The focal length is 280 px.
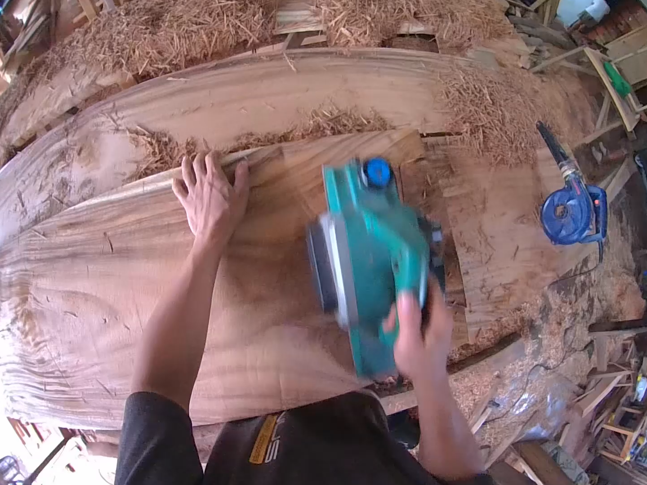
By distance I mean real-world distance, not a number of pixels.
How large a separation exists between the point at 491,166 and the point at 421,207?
0.28 meters

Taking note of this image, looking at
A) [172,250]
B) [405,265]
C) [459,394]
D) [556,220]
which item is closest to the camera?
[405,265]

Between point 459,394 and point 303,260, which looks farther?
point 459,394

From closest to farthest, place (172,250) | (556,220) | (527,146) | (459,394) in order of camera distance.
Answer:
1. (172,250)
2. (556,220)
3. (527,146)
4. (459,394)

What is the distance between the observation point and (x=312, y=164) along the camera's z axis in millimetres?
448

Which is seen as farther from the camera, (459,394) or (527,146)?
(459,394)

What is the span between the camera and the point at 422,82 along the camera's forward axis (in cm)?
55.0

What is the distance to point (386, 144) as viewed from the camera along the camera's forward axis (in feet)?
1.53

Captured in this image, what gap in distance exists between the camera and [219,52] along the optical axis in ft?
1.71

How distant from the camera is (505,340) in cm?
144.7

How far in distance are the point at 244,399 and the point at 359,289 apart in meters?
0.26

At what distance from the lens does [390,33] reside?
0.59m

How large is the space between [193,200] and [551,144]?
2.785 feet

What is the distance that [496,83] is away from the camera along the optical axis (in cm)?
60.7

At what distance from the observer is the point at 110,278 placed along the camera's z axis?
0.36m

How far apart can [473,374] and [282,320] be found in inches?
58.36

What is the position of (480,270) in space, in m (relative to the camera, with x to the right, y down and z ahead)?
(0.329, 0.058, 0.513)

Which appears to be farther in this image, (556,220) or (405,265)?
(556,220)

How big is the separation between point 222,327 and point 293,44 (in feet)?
3.06

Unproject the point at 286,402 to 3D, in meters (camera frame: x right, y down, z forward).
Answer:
(-0.066, 0.259, 0.392)

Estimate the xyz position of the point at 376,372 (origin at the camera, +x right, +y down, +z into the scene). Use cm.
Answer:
(8.0, 20.7, 39.8)

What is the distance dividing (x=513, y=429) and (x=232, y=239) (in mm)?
2457

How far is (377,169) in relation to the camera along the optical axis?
13.10 inches
